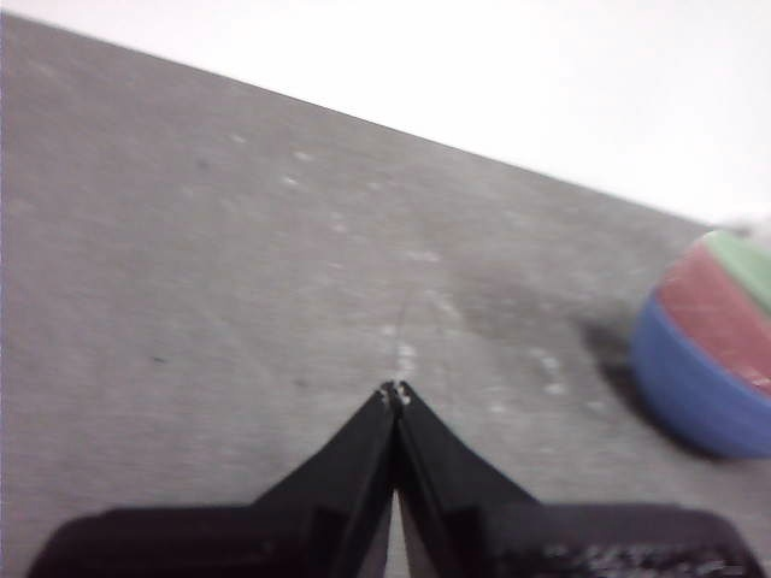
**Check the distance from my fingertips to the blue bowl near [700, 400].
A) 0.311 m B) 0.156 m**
A

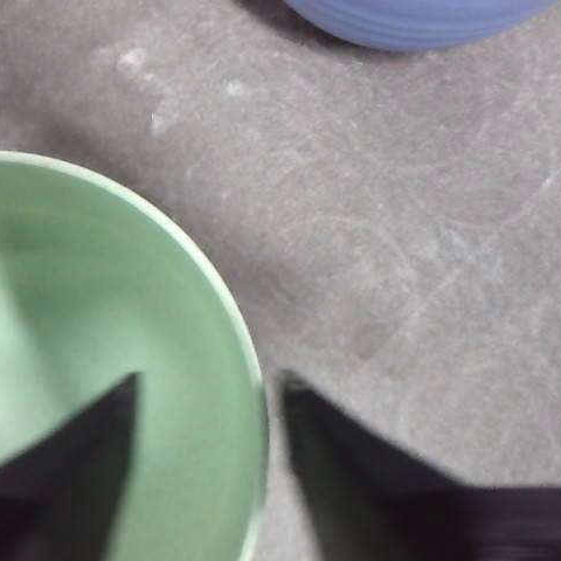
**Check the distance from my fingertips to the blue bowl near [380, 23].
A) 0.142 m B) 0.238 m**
A

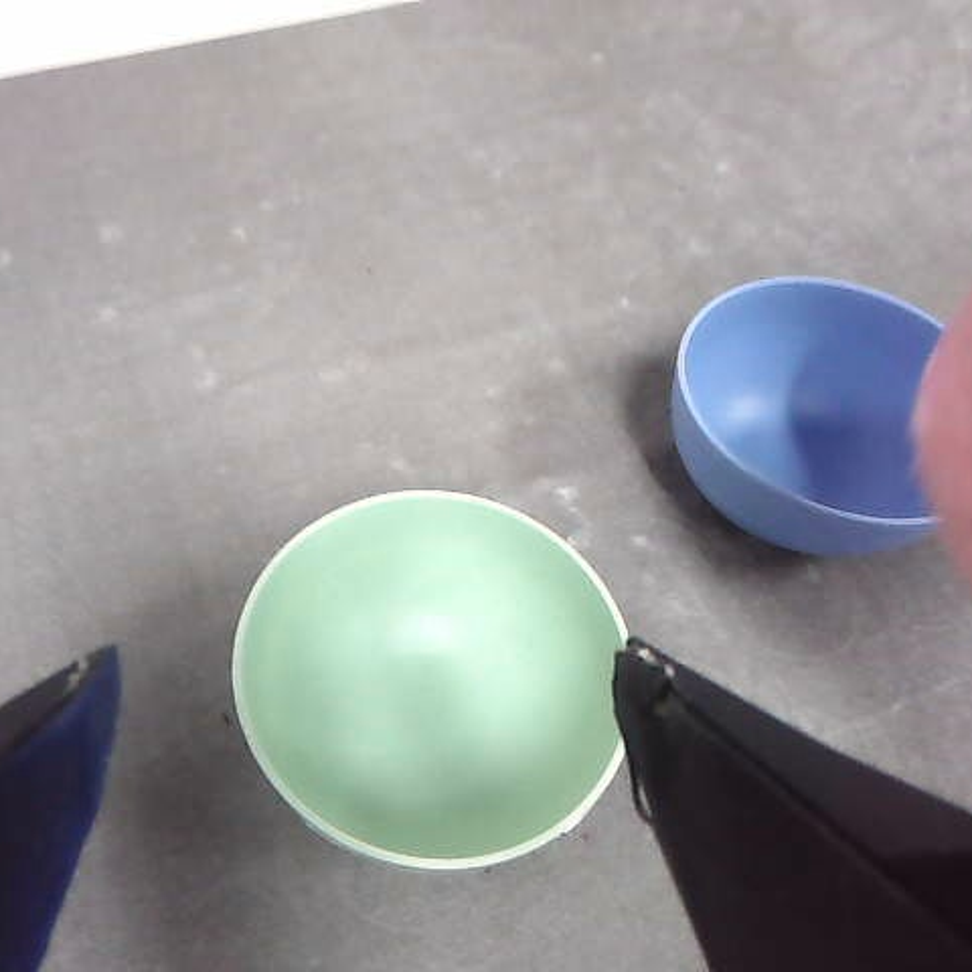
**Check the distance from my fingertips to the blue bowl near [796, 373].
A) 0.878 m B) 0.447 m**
B

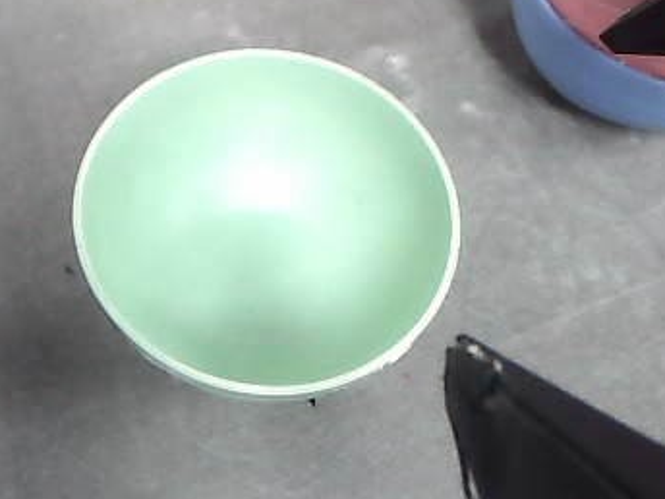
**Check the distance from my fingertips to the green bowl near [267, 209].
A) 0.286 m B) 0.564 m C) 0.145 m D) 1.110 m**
A

